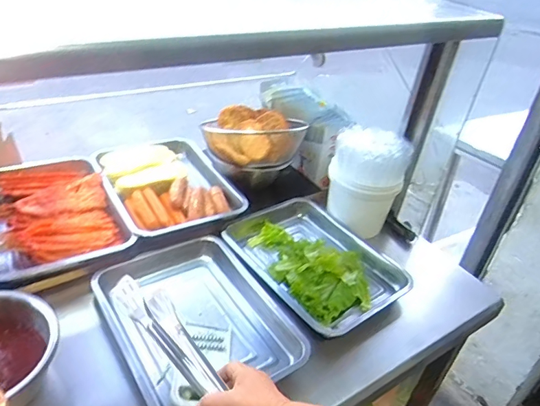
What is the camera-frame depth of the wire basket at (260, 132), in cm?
105.7
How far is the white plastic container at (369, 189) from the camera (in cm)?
99.8
